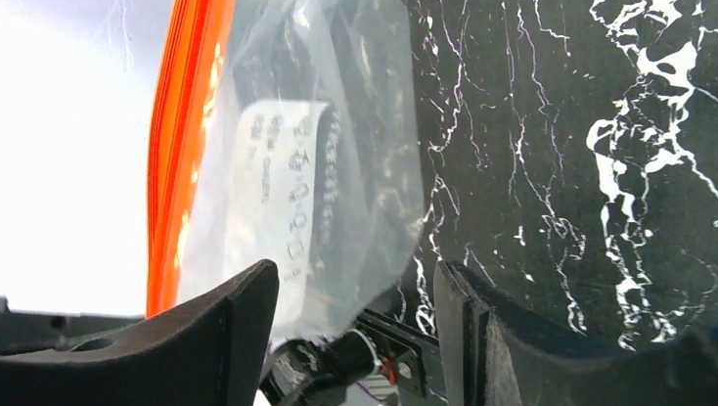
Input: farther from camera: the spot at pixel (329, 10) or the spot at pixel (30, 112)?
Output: spot at pixel (30, 112)
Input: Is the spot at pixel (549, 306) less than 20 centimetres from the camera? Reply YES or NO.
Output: NO
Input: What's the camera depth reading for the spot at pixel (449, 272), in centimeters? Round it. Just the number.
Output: 12
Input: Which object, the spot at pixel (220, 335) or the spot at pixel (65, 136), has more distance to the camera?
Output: spot at pixel (65, 136)
